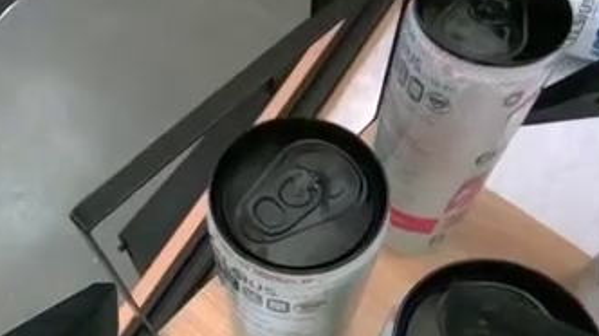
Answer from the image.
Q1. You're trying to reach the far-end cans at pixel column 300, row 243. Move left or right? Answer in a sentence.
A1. To reach the far-end cans at pixel column 300, row 243, the hand has to go right.

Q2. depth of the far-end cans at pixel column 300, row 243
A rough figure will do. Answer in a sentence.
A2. The scene depth at the far-end cans at pixel column 300, row 243 is 168 millimeters.

